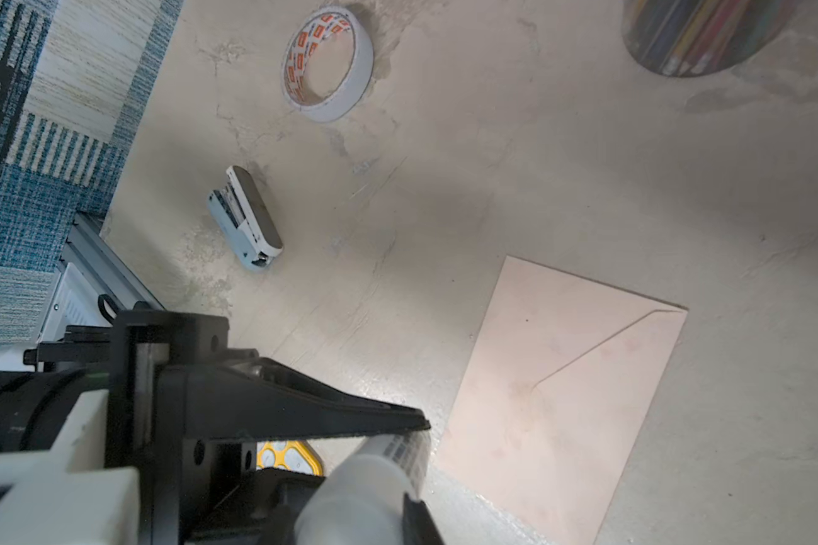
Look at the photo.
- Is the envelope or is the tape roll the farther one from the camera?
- The tape roll.
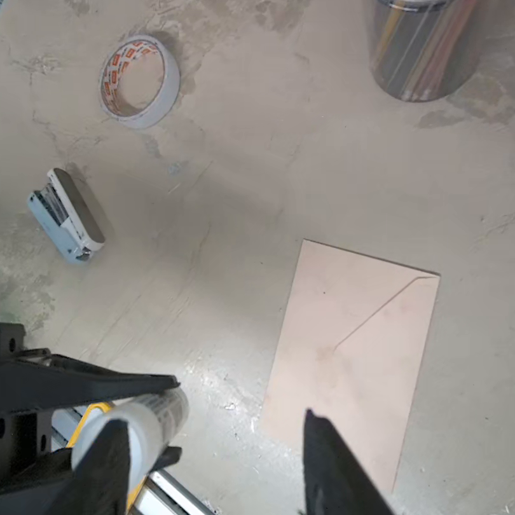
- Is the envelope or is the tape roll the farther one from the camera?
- The tape roll.
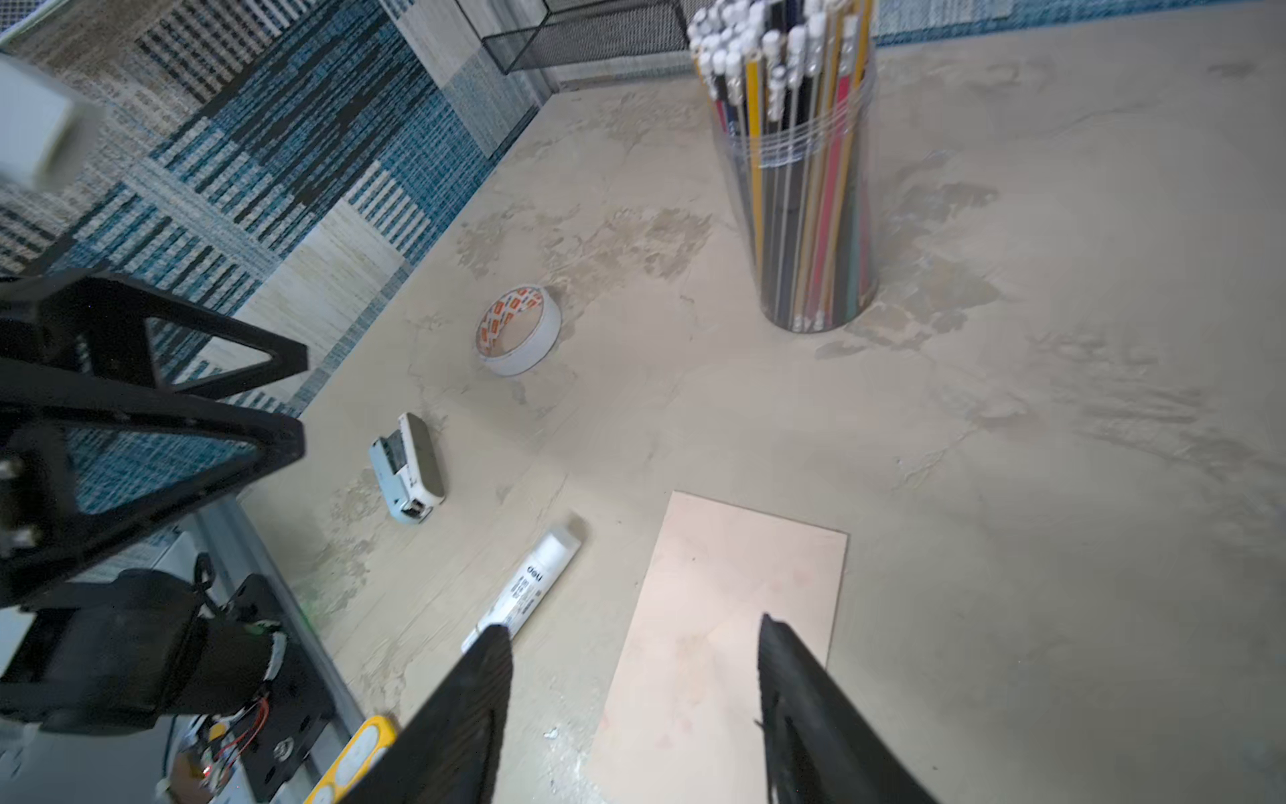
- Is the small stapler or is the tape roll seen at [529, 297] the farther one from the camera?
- The tape roll.
